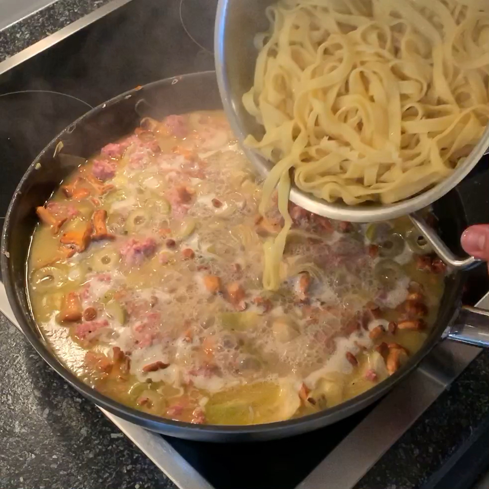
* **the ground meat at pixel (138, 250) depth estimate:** 20 inches
